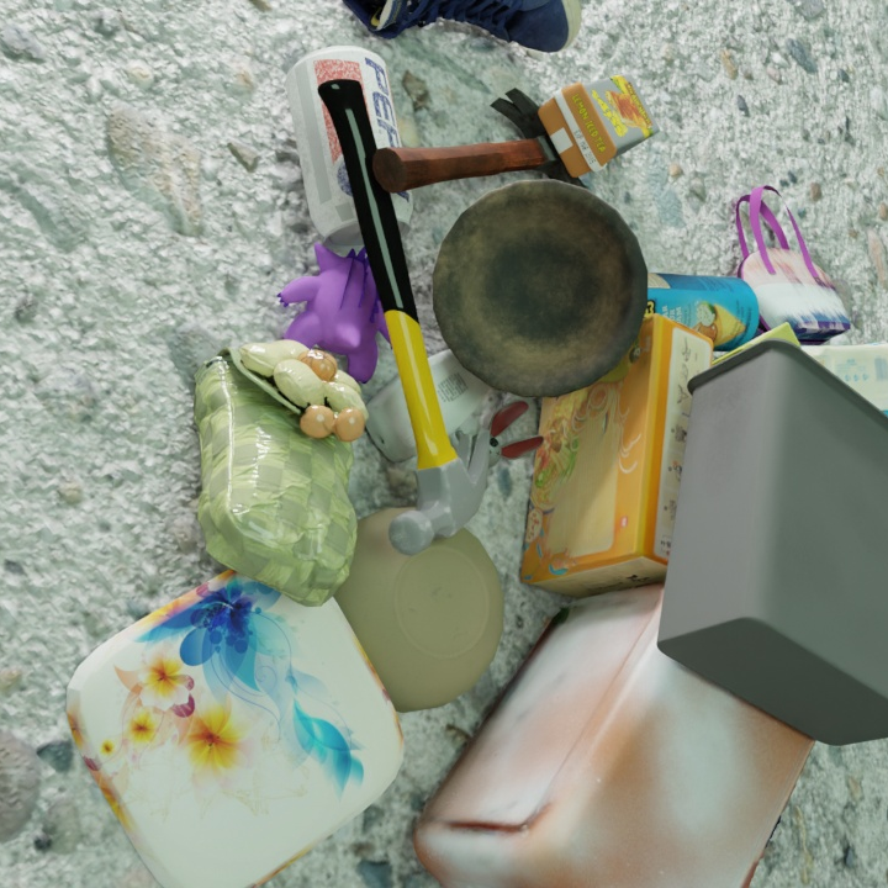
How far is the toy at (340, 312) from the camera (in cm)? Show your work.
Edge pixels: (362, 249), (361, 383)
True span ≈ 9.9 cm
Apparent span = √((362 − 361)² + (383 − 249)²) = 134 px
Focal length ≈ 1130 px
Distance = focal length × true span / apparent span = 1130 × 9.9 / 134 = 83.5 cm
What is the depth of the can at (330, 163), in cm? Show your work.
Edge pixels: (323, 47), (360, 247)
True span ≈ 15.3 cm
Apparent span = √((360 − 323)² + (247 − 47)²) = 203 px
Distance = focal length × true span / apparent span = 1130 × 15.3 / 203 = 85.2 cm
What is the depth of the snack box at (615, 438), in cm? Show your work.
Edge pixels: (649, 314), (586, 596)
True span ≈ 22.9 cm
Apparent span = √((649 − 586)² + (596 − 314)²) = 289 px
Distance = focal length × true span / apparent span = 1130 × 22.9 / 289 = 89.5 cm
